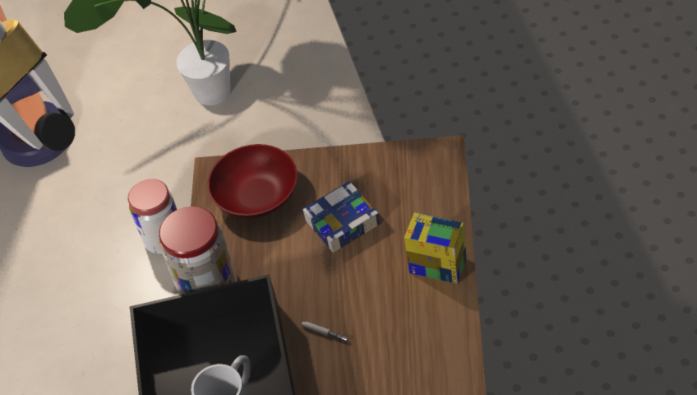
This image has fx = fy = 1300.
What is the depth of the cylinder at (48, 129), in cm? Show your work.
Actual size ≈ 5.2 cm
Endpoints: (34, 126), (74, 136)
Apparent size = √((74 − 34)² + (136 − 126)²) = 41 px
Distance from the camera = focal length × actual size ÷ apparent size = 1300 × 5.2 ÷ 41 = 164.9 cm
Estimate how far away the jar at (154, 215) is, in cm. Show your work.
Actual size ≈ 6.4 cm
Endpoints: (135, 223), (176, 207)
Apparent size = √((176 − 135)² + (223 − 207)²) = 44 px
Distance from the camera = focal length × actual size ÷ apparent size = 1300 × 6.4 ÷ 44 = 189.1 cm
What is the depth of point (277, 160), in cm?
201.7
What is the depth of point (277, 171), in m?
2.018
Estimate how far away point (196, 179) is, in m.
2.042
